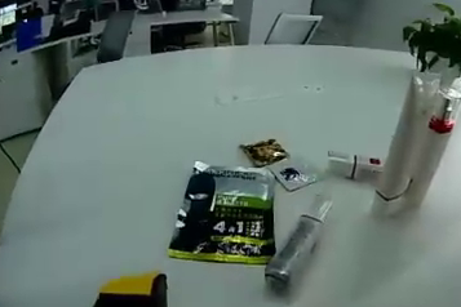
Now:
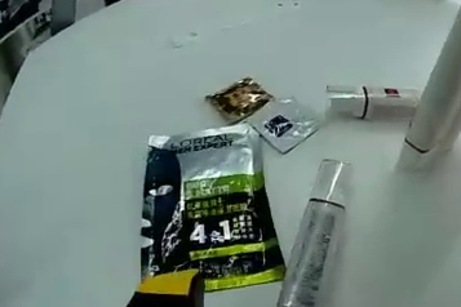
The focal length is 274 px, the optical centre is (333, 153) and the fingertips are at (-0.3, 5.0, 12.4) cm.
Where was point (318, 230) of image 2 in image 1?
[303, 233]
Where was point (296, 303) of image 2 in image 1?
[279, 270]
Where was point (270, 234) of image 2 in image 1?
[270, 236]
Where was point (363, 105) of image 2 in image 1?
[352, 167]
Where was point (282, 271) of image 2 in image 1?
[273, 259]
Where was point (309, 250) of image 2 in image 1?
[294, 241]
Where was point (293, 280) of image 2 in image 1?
[279, 257]
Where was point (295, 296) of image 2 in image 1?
[278, 265]
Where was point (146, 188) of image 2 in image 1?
[187, 193]
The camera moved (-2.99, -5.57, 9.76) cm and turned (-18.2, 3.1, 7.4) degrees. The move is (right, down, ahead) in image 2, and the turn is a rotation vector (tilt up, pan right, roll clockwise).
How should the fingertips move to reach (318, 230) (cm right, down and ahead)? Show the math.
Same point in image 1: (303, 233)
Lens distortion: small
With the camera's turn undone = (303, 233) rotated by (18.2, -3.1, -7.4) degrees = (294, 148)
Parallax in y = 148 - 230 = -82 px
Pixels from centre = 148 - 153 = -5 px
Depth = (focal length × move down - pixels from centre × move ahead) / parallax = (274 × (-5.57) - (-5) × 9.76) / (-82) = (-1526.18 - (-48.8)) / (-82) = -1477.38 / (-82) = 18.0 cm
Right of the camera = (x - centre x) × depth / focal length = (318 - 333) × 18.0 / 274 = -1.0 cm
Down from the camera = (y - centre y) × depth / focal length = (230 - 153) × 18.0 / 274 = 5.1 cm
Offset = (right, down, depth) - fingertips = (-1.0, 5.1, 18.0) - (-0.3, 5.0, 12.4) = (-0.7, 0.1, 5.6) cm
Would closing now pinch that exact spot? no
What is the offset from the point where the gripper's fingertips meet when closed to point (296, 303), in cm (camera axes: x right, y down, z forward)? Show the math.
Same point in image 1: (279, 270)
Lens distortion: noticeable, but triangulation still works here
With the camera's turn undone = (279, 270) rotated by (18.2, -3.1, -7.4) degrees = (277, 184)
Parallax in y = 184 - 303 = -119 px
Pixels from centre = 184 - 153 = 31 px
Depth = (focal length × move down - pixels from centre × move ahead) / parallax = (274 × (-5.57) - 31 × 9.76) / (-119) = (-1526.18 - 302.56) / (-119) = -1828.74 / (-119) = 15.4 cm
Right of the camera ≈ -2.3 cm
Down from the camera ≈ 9.5 cm
Offset = (right, down, depth) - fingertips = (-2.3, 9.5, 15.4) - (-0.3, 5.0, 12.4) = (-2.0, 4.5, 3.0) cm
Would closing now pinch that exact spot? no
